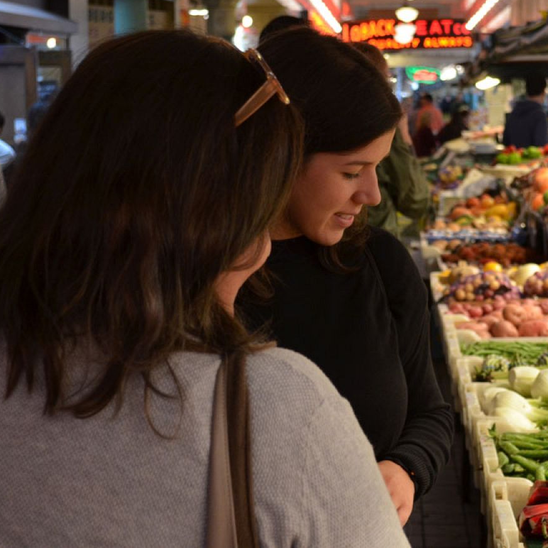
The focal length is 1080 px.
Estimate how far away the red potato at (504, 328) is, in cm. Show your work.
Endpoints: (489, 329), (517, 329)
True size ≈ 14.1 cm
Apparent size = 517 - 489 = 28 px
Depth = focal length * true size / apparent size = 1080 * 14.1 / 28 = 543.9 cm
